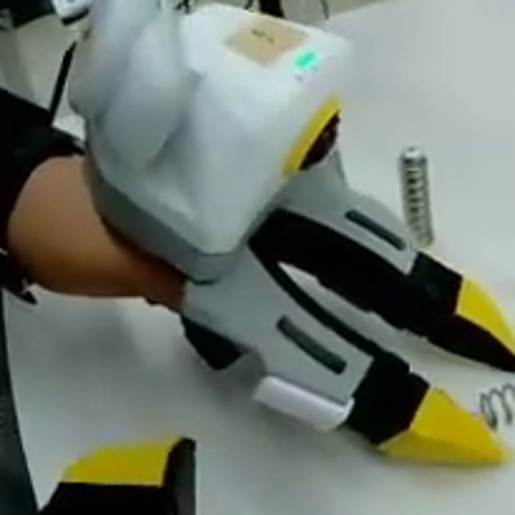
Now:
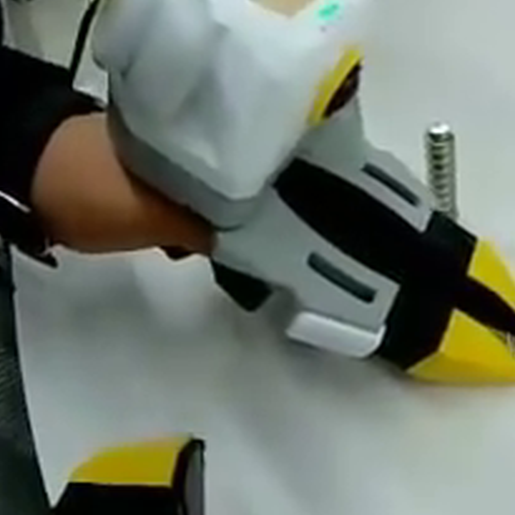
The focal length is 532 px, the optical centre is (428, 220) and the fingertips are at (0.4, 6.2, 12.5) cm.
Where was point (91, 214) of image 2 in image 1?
[67, 259]
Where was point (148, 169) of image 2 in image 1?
[123, 219]
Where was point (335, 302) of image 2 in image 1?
[304, 371]
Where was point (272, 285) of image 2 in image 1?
[241, 347]
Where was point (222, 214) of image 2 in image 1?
[197, 268]
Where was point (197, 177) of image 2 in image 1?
[172, 229]
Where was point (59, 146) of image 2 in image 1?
[36, 188]
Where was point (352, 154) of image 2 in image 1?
[335, 201]
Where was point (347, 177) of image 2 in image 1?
[331, 224]
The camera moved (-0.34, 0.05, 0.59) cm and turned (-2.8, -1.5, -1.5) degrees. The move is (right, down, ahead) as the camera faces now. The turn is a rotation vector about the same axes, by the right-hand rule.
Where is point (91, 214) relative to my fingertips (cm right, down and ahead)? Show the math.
Same point in image 1: (67, 259)
Lens distortion: too large to triangulate
Estimated depth ≈ 16.3 cm
Right of the camera ≈ -12.1 cm
Down from the camera ≈ -0.2 cm
From the fingertips = (right, down, depth) - fingertips = (-12.1, -0.2, 16.3) - (0.4, 6.2, 12.5) = (-12.5, -6.4, 3.8) cm
Would the fingertips close on that exact spot? no
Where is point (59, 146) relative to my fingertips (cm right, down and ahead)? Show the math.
Same point in image 1: (36, 188)
Lens distortion: too large to triangulate
Estimated depth ≈ 16.2 cm
Right of the camera ≈ -13.8 cm
Down from the camera ≈ -2.7 cm
From the fingertips = (right, down, depth) - fingertips = (-13.8, -2.7, 16.2) - (0.4, 6.2, 12.5) = (-14.2, -8.9, 3.7) cm
Would the fingertips close on that exact spot? no
